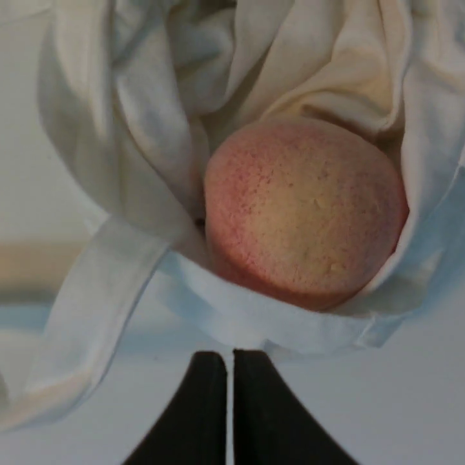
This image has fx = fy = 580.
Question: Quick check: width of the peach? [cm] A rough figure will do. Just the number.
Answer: 8

